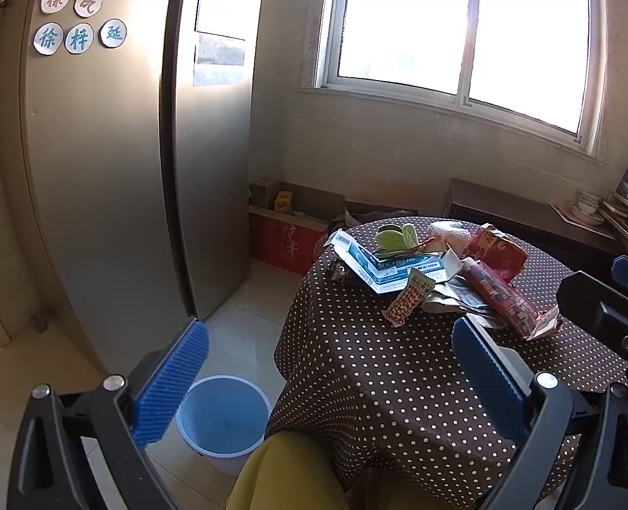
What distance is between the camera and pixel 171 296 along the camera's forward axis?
103.3cm

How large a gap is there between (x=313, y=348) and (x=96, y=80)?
72.9 cm

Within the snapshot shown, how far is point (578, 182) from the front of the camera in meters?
1.089

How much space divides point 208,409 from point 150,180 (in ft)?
2.276

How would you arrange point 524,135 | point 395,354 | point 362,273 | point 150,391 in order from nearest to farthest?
1. point 150,391
2. point 395,354
3. point 362,273
4. point 524,135

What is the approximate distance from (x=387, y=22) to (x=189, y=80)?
45.00 inches

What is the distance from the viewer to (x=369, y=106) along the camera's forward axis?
1363mm

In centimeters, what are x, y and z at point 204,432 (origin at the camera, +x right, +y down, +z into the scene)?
(-33.4, 53.4, 75.7)

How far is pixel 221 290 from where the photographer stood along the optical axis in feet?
4.479

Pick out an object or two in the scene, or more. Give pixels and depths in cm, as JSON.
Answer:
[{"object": "brown polka-dot cloth", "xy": [426, 362], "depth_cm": 31.3}, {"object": "blue waste bin", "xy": [223, 416], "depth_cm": 81.7}, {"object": "red wrapper", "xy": [507, 299], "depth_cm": 34.8}, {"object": "tall steel fridge", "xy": [133, 153], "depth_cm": 68.8}, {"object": "dark sideboard", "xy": [548, 226], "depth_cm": 94.0}, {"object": "red bag", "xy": [499, 250], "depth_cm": 44.8}]

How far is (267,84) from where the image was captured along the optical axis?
4.865 ft

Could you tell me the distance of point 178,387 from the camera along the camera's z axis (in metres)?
0.087

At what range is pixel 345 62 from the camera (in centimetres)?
143.3

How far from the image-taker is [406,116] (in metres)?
1.323

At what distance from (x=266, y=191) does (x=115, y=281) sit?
3.203 feet

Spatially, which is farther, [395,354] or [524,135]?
[524,135]

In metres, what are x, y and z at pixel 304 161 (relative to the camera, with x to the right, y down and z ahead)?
(-0.055, -0.514, 1.626)

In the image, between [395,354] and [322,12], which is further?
[322,12]
